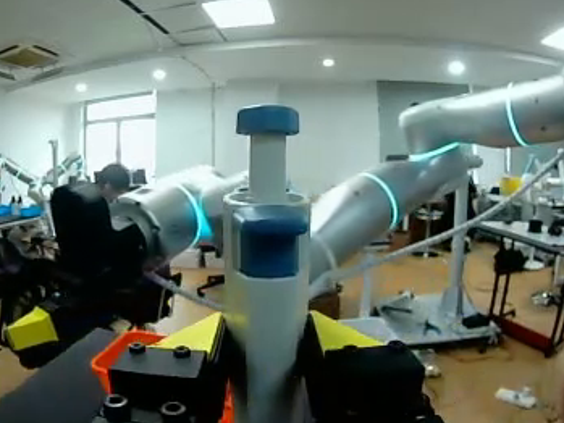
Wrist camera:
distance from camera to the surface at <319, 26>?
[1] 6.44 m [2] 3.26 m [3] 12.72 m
2
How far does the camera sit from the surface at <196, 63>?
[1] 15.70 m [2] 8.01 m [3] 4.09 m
3
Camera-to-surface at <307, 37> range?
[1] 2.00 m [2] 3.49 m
2
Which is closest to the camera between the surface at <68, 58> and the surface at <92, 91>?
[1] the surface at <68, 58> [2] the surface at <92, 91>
1
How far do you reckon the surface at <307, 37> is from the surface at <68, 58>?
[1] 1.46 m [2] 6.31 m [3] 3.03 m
3
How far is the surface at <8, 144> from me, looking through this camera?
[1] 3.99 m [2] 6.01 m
1
